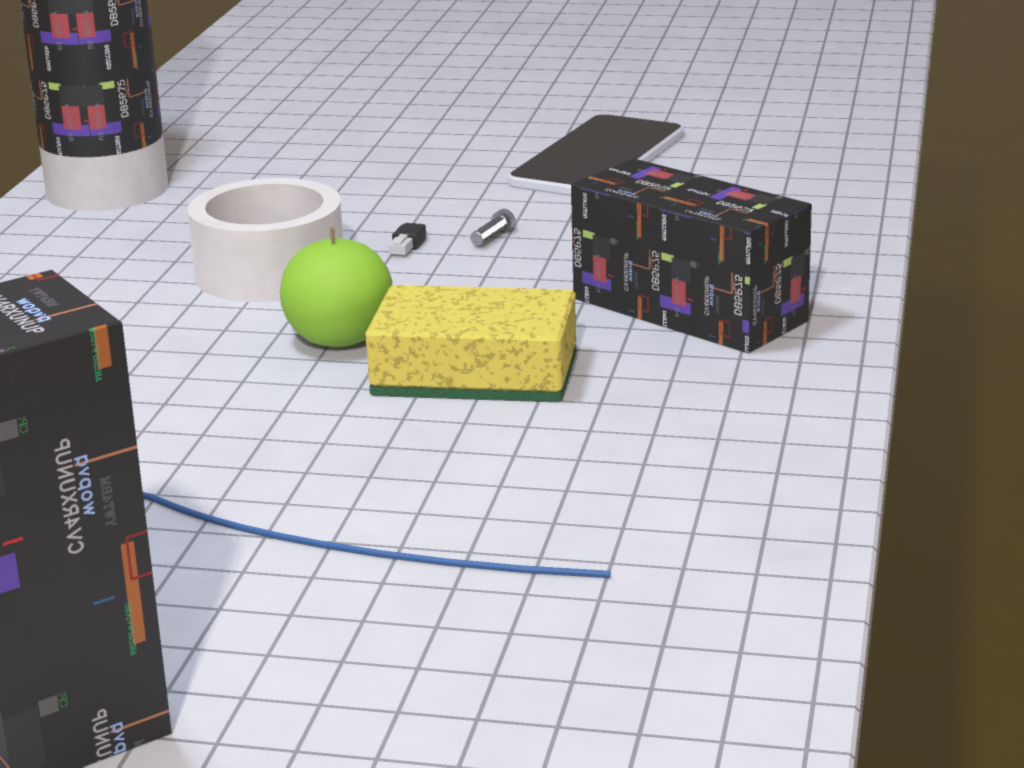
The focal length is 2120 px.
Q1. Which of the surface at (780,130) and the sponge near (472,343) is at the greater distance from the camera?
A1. the surface at (780,130)

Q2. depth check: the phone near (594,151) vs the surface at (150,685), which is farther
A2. the phone near (594,151)

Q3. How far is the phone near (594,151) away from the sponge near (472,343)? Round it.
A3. 41 centimetres

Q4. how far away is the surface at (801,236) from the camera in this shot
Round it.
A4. 125 centimetres

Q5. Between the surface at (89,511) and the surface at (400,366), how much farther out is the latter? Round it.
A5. 35 centimetres

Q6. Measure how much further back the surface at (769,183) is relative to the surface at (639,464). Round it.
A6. 39 centimetres

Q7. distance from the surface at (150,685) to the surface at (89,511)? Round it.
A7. 9 centimetres

